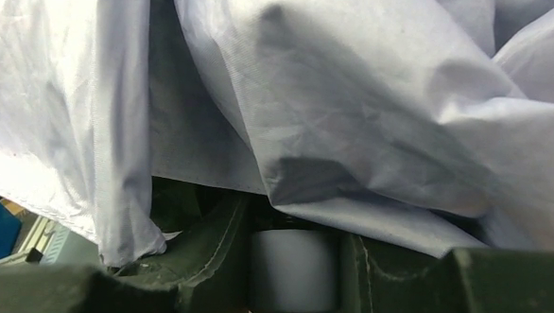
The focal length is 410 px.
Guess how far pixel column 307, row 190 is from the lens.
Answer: About 0.091 m.
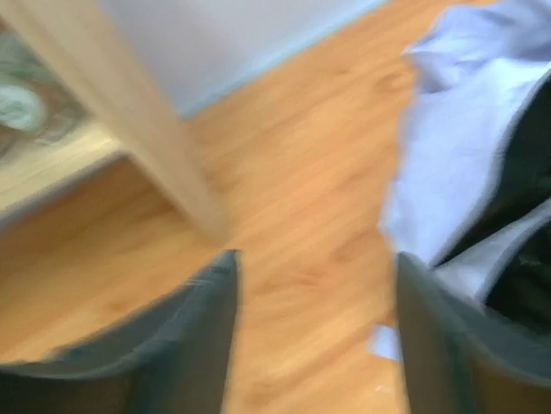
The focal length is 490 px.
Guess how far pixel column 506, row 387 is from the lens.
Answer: About 0.062 m.
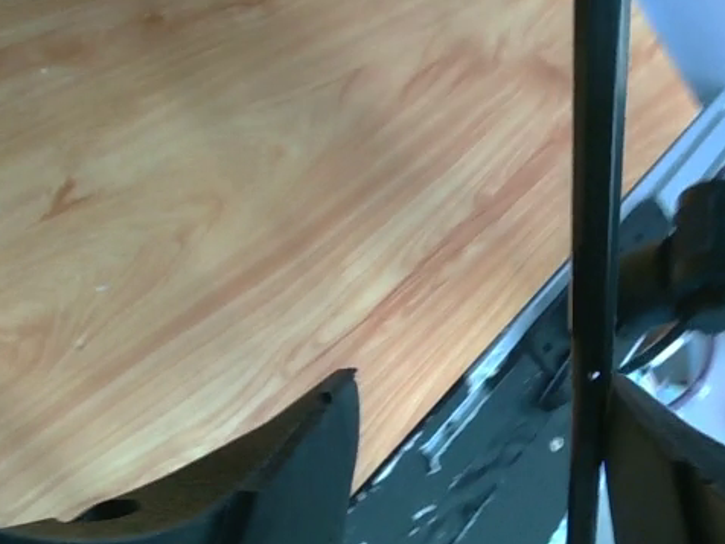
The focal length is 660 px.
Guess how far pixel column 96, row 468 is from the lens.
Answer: About 0.313 m.
